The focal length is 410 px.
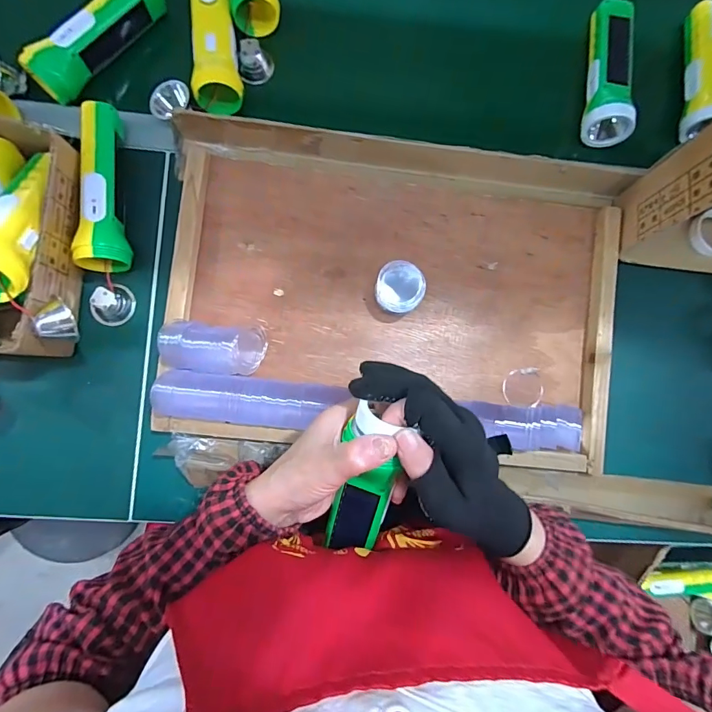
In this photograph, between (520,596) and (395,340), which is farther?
(395,340)

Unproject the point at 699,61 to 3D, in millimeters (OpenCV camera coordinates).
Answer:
(411, -352, 488)

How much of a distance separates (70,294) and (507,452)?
463mm

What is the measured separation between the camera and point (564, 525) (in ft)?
1.088

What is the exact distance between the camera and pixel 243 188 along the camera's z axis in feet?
1.464

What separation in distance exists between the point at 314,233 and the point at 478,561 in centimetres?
35.4

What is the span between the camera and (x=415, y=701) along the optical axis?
19.2 cm

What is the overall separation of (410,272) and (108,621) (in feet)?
1.257

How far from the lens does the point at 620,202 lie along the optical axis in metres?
0.472

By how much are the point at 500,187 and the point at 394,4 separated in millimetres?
760

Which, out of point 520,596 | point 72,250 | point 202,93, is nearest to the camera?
point 520,596

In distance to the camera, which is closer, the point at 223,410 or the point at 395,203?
the point at 223,410

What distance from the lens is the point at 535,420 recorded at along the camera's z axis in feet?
1.364

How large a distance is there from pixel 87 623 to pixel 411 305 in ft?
1.225

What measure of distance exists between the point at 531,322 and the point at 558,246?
9.4cm

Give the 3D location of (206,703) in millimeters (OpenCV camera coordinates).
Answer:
(-64, 150, 176)

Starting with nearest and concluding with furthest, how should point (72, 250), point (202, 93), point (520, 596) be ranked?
point (520, 596)
point (72, 250)
point (202, 93)

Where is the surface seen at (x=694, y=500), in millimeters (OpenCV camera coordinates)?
(381, 163, 459)

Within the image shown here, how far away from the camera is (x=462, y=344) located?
0.461m

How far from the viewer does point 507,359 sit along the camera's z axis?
0.463m

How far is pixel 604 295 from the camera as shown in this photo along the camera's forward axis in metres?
0.454

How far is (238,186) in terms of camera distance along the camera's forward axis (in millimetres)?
445

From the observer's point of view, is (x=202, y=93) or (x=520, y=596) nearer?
(x=520, y=596)
